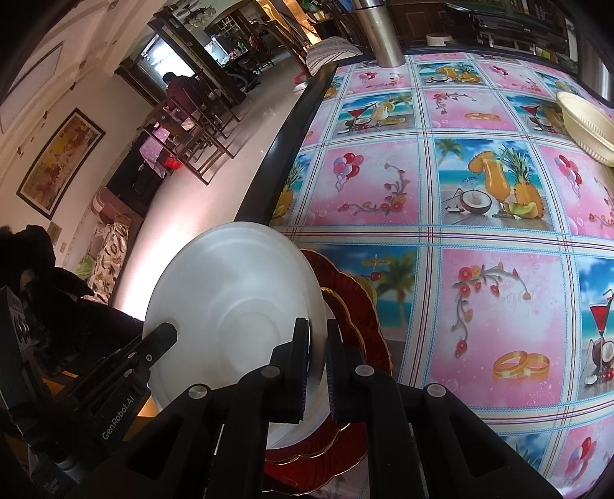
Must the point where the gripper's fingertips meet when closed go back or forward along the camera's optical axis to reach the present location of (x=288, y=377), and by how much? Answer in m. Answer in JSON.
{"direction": "back", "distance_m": 0.052}

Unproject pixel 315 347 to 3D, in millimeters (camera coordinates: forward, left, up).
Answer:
(105, -1, -38)

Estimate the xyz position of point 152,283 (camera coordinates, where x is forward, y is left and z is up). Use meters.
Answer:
(1.944, 1.598, -0.187)

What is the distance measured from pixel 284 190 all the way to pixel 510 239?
270 millimetres

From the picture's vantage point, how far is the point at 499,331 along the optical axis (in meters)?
0.132

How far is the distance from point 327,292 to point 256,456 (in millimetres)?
138

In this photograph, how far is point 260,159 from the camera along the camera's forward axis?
1893 mm

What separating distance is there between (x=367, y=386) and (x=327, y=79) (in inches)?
23.48

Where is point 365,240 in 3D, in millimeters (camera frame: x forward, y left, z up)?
(218, -49, 22)

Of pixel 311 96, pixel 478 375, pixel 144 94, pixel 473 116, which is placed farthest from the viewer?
pixel 144 94

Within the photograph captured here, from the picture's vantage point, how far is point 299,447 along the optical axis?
0.132 m

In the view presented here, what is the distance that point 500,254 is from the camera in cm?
15.3

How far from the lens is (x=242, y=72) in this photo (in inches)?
131.32

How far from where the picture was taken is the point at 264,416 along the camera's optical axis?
0.199 feet

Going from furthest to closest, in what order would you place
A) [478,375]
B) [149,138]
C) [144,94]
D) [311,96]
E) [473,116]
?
[144,94] > [149,138] > [311,96] > [473,116] > [478,375]

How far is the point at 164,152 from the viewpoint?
2.795 metres

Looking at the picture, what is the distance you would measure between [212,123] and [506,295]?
126.07 inches

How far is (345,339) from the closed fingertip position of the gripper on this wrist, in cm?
3.7

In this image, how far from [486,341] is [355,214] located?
0.563 feet

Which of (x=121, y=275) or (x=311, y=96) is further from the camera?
(x=121, y=275)

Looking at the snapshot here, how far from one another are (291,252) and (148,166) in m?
4.326

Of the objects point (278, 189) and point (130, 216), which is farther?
point (130, 216)

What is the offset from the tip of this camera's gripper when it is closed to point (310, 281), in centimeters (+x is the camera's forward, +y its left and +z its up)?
(-0.7, 0.3, 2.8)

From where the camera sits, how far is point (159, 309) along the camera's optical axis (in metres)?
0.158

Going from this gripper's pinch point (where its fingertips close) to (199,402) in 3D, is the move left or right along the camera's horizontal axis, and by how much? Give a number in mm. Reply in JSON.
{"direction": "left", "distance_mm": 37}

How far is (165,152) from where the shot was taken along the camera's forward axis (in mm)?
2800

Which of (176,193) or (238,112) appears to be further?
(238,112)
